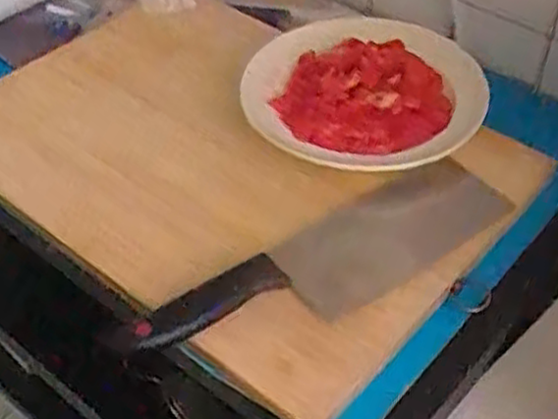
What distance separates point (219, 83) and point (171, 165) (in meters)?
0.093

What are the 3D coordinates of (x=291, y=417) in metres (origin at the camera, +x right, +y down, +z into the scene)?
(0.007, 0.124, 0.437)

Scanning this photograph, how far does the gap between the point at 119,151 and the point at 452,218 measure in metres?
0.273

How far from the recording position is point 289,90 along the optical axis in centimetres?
62.9

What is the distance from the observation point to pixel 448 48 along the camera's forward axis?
65.1cm

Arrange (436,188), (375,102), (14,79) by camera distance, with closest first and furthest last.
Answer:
(436,188) → (375,102) → (14,79)

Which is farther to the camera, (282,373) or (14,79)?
(14,79)

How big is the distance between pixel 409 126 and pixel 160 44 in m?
0.263

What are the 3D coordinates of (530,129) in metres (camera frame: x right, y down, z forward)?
(0.255, -0.082, 0.739)

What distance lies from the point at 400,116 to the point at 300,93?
9.2 centimetres

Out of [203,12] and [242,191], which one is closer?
[242,191]

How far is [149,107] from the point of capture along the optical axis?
24.94 inches

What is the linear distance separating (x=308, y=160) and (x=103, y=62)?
0.816 feet

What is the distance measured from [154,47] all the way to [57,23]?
0.129 meters

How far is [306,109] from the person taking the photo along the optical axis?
24.05 inches

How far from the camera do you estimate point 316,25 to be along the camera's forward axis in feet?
2.264

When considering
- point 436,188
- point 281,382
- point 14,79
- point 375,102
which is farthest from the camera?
point 14,79

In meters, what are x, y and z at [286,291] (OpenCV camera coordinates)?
(0.005, 0.056, 0.499)

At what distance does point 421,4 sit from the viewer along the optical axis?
2.364 feet

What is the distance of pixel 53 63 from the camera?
0.697m

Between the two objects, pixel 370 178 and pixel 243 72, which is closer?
pixel 370 178

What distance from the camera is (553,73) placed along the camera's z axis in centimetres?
66.7

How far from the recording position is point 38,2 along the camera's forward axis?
2.580 feet
